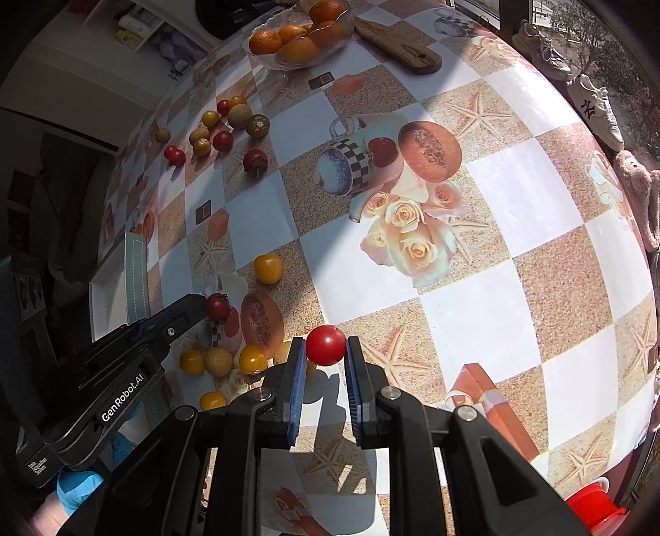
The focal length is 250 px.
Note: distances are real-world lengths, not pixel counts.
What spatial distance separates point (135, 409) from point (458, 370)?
168 millimetres

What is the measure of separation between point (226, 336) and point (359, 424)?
164 mm

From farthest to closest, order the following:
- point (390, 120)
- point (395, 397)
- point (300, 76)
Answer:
point (300, 76)
point (390, 120)
point (395, 397)

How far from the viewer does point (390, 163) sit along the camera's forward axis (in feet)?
0.51

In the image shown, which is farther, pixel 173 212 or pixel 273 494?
pixel 173 212

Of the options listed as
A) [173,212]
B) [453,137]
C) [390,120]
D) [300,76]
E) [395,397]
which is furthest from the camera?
[173,212]

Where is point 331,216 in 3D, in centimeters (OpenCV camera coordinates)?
(0.5, -4.4, 17.0)

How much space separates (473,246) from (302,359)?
0.11 m

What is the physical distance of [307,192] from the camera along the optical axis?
0.18m

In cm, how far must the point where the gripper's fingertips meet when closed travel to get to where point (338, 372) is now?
3.8

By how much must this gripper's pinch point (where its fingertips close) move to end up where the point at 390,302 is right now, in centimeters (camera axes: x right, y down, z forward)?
(3.9, -2.4, 1.9)

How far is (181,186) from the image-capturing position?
258 millimetres

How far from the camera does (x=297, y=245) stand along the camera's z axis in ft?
0.59

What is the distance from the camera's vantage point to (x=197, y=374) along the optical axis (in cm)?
21.6

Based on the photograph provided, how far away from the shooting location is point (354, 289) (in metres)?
0.16

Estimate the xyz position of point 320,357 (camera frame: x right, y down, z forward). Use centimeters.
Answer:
(-0.1, 3.3, 10.8)

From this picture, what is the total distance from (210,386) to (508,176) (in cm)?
29.1

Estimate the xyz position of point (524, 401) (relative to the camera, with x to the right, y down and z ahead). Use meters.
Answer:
(0.121, 0.072, 0.104)

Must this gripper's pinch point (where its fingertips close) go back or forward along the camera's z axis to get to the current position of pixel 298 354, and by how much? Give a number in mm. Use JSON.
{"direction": "back", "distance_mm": 30}

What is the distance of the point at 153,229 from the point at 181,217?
72mm

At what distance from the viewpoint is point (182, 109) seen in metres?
0.30

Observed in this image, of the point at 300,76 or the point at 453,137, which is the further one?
the point at 300,76

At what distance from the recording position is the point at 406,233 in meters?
0.15

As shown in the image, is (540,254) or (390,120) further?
(390,120)

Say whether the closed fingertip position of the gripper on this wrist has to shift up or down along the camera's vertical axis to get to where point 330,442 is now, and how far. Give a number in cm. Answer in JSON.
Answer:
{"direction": "down", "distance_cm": 7.8}

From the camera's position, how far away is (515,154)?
0.380 feet

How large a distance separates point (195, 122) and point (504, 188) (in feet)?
1.21
